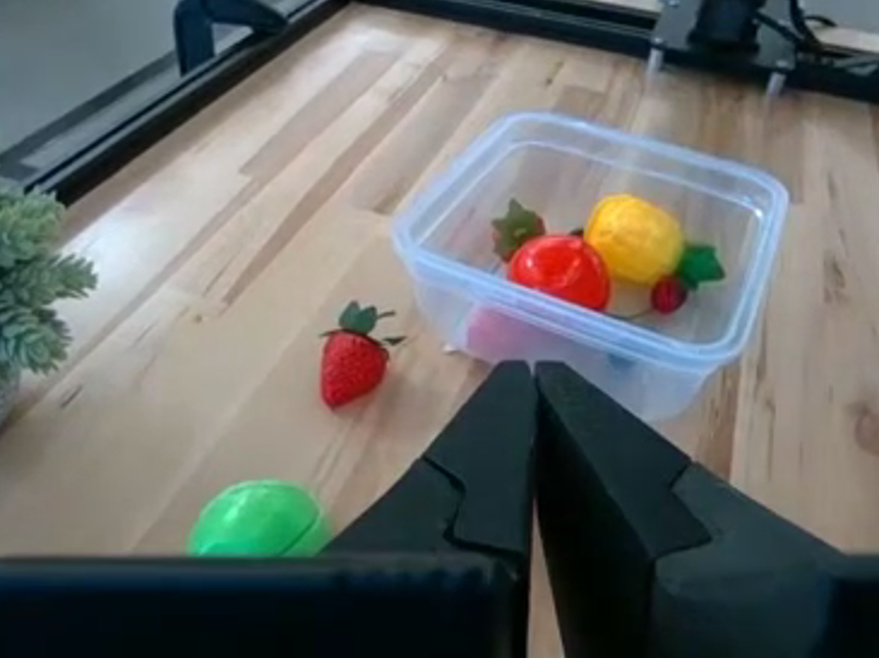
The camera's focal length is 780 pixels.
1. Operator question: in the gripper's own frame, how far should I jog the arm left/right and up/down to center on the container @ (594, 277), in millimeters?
Right: 49 mm / down: 83 mm.
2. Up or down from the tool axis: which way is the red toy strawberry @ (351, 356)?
Down.
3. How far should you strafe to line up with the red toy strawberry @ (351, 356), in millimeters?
Left: 68 mm.
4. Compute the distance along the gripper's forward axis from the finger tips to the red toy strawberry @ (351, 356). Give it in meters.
About 0.229 m.
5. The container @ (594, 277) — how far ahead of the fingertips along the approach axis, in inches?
About 10.6 in.
